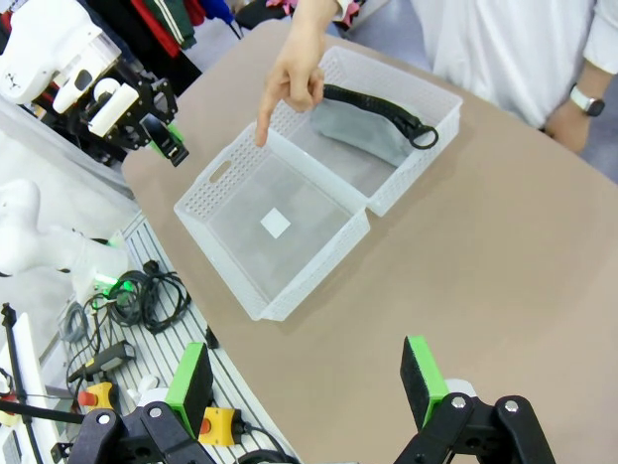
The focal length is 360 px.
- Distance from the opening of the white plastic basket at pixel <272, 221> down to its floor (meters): 0.072
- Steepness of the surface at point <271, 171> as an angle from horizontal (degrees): 2
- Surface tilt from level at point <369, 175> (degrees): 1
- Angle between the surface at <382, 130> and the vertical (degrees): 27
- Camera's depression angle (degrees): 56
